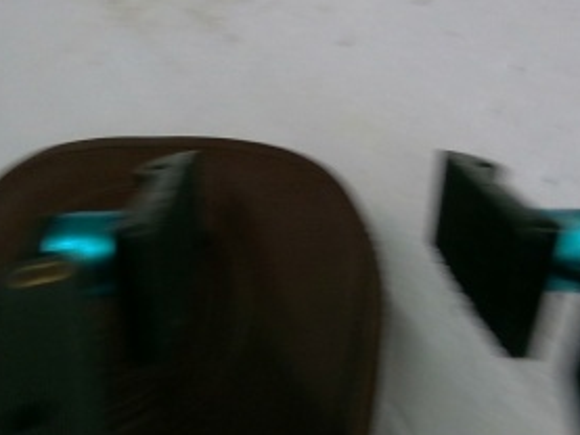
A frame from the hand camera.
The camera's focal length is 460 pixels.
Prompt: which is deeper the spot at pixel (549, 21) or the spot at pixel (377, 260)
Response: The spot at pixel (549, 21)

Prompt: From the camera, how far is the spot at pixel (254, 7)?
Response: Approximately 18.0 centimeters

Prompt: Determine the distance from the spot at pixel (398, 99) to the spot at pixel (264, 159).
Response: Approximately 5.6 centimeters

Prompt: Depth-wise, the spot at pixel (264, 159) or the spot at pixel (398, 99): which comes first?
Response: The spot at pixel (264, 159)

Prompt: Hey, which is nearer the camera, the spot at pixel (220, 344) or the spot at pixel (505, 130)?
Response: The spot at pixel (220, 344)

